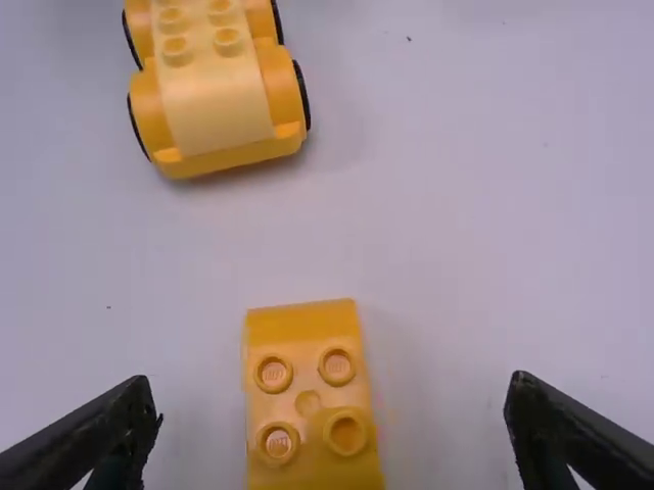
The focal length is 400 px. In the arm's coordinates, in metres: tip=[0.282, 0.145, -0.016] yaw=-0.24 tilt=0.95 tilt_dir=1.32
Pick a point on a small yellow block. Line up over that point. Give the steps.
Small yellow block: at (310, 394)
Going straight down, the gripper lands at: (331, 396)
Gap right in the image ~ -0.004 m
Gap up in the image ~ 0.000 m
Image right, in the arm's axes = (cos(yaw), sin(yaw)) = (cos(-0.24), sin(-0.24)) = (0.971, -0.238)
Image up, in the arm's axes = (-sin(yaw), cos(yaw)) = (0.238, 0.971)
Move = gap right * image right + gap up * image up = -0.004 * (0.971, -0.238) + 0.000 * (0.238, 0.971) = (-0.004, 0.001) m
Goal = tip + move = (0.282, 0.145) + (-0.004, 0.001) = (0.278, 0.146) m
Length of the move = sqrt((-0.004)**2 + 0.001**2) = 0.004 m
Lined up before moving (within 0.02 m)? 0.004 < 0.02, so yes
